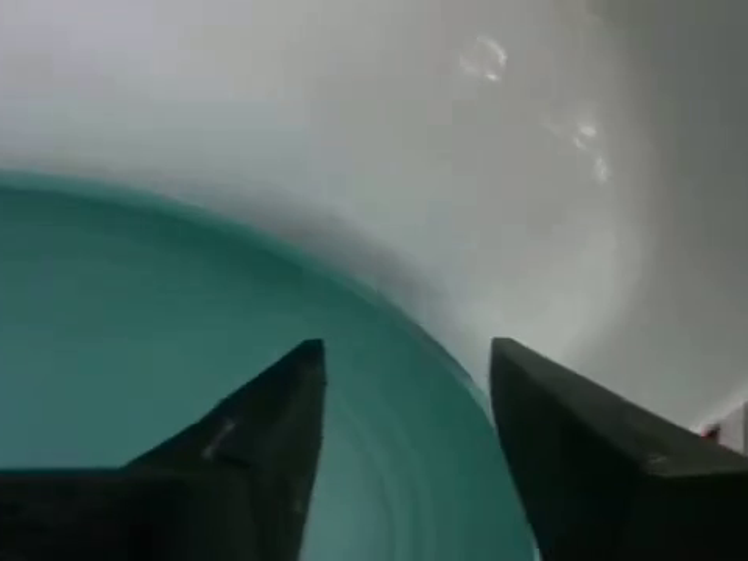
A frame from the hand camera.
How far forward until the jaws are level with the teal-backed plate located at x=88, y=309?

0.6 cm

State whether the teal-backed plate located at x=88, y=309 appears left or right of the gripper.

left

